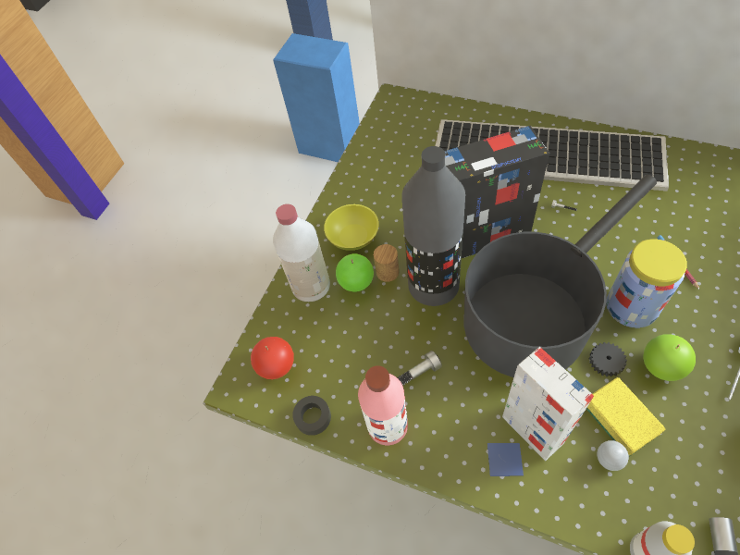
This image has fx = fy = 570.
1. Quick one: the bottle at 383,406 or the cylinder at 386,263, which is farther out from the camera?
the cylinder
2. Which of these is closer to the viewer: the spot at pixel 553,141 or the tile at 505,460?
the tile at 505,460
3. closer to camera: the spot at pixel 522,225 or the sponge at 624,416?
the sponge at 624,416
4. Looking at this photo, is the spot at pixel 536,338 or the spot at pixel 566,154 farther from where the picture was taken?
the spot at pixel 566,154
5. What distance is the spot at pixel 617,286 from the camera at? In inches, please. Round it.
34 inches
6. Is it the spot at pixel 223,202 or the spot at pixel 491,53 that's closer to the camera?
the spot at pixel 491,53
